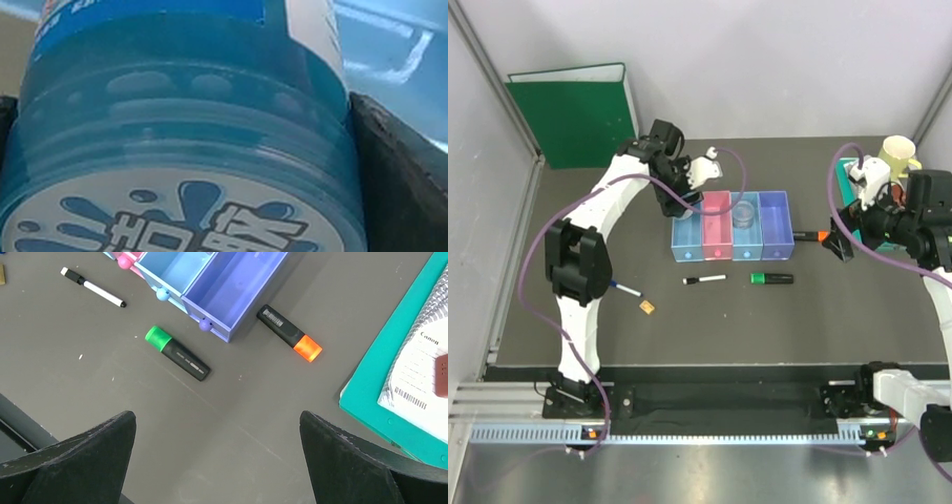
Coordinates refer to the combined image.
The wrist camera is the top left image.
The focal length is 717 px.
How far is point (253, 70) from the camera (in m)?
0.112
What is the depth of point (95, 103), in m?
0.109
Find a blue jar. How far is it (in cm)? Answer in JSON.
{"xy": [178, 168], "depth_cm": 10.0}
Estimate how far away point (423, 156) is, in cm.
10.8
